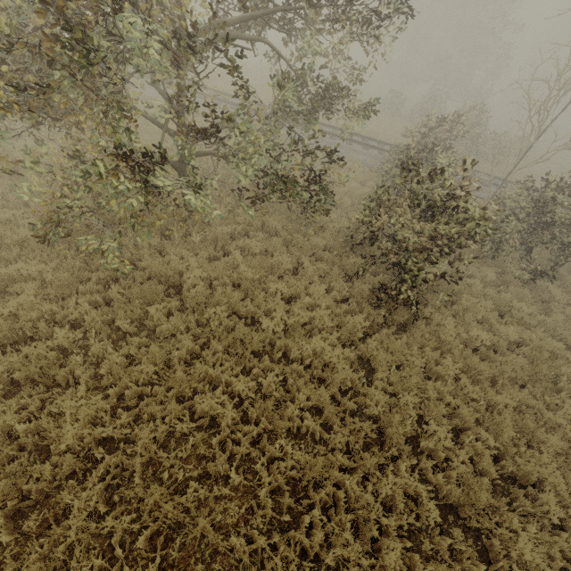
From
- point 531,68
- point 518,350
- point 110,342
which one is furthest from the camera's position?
point 531,68

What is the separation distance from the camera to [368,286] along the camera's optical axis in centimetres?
800

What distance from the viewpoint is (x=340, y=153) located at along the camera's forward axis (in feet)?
51.4

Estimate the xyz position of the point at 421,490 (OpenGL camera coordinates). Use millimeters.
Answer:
(2232, -3359, -4684)

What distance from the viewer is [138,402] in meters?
5.08

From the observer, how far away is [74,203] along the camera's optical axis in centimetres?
506

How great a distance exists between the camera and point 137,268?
7105mm

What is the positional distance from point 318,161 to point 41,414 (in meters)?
14.0

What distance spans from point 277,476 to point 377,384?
286cm

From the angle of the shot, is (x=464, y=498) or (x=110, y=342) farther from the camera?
(x=110, y=342)

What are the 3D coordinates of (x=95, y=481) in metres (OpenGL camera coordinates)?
(-2.71, -2.80, -4.09)

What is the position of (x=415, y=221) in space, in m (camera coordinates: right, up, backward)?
(2.86, 1.40, -6.28)

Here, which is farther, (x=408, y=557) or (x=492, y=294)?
(x=492, y=294)

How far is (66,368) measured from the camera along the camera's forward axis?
498 centimetres

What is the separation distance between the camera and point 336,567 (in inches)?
162

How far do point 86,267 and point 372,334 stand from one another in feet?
23.4

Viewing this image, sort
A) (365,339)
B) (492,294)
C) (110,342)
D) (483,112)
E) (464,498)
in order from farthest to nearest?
(483,112)
(492,294)
(365,339)
(110,342)
(464,498)

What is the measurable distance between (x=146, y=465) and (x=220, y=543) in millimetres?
1597

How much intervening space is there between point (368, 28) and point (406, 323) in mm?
6993

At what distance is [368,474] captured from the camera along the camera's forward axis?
4934mm

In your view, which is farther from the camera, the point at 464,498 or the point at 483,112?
the point at 483,112
